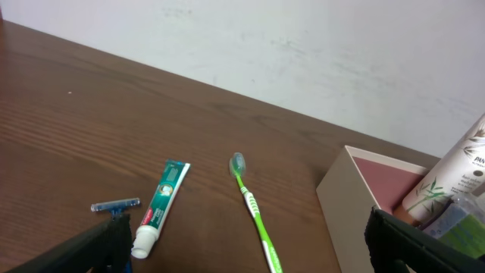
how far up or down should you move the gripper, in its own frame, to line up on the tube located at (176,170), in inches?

The up/down move of the end effector in its own frame that lines it up with the tube located at (176,170) is 4.5 inches down.

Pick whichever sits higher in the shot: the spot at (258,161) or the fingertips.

The spot at (258,161) is higher in the shot.

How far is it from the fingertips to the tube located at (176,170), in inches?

From the fingertips, the distance to the tube located at (176,170) comes to 9.9 inches.

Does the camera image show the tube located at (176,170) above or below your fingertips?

The tube located at (176,170) appears above the fingertips in the camera image.

